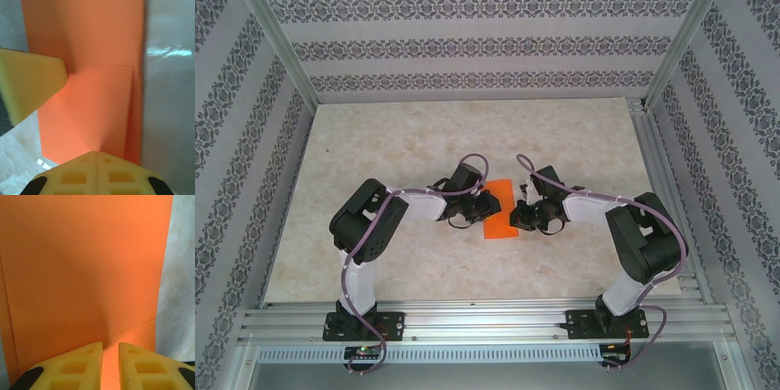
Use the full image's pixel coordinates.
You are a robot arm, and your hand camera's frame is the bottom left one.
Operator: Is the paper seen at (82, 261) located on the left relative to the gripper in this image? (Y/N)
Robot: Y.
